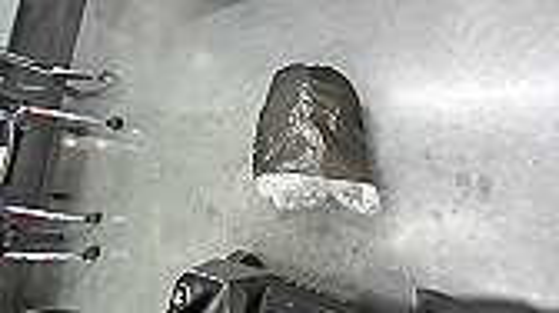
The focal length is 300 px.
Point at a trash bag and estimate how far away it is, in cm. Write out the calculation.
Location: (311, 164)
Opposite edges: (316, 68), (316, 204)
Span in pixels = 204 − 68 = 136 px
Physical span ≈ 32.1 cm
Distance = focal length × physical span ÷ span in pixels = 300 × 32.1 ÷ 136 = 70.8 cm
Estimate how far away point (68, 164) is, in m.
1.953
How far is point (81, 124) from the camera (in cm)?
195.1
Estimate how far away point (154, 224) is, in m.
1.289
